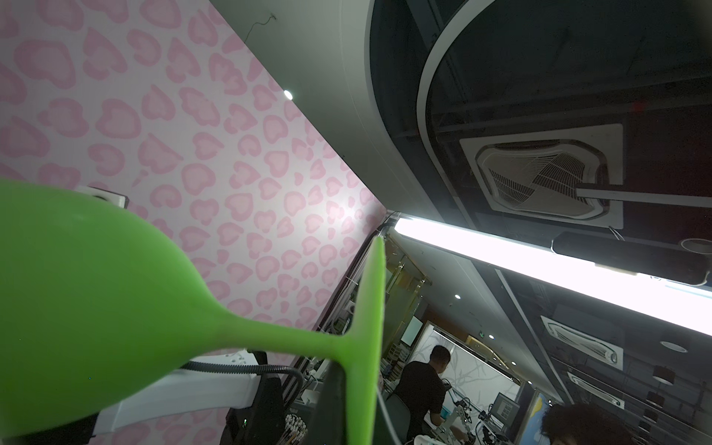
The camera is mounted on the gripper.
Let me know the depth of the spot at pixel (114,109). In m, please. A rough figure will do. Leave out the unit. 0.49
The spot at pixel (541,180) is less than 0.9 m from camera, true? No.
Give me the direct distance from the spot at pixel (114,109) to the spot at pixel (628,28). In m, please. A rough figure will do. Leave out the unit. 2.40
What depth would a depth sensor at the camera report for the spot at pixel (628,28)? In m, please. A rough figure will do. Leave out the unit. 1.42
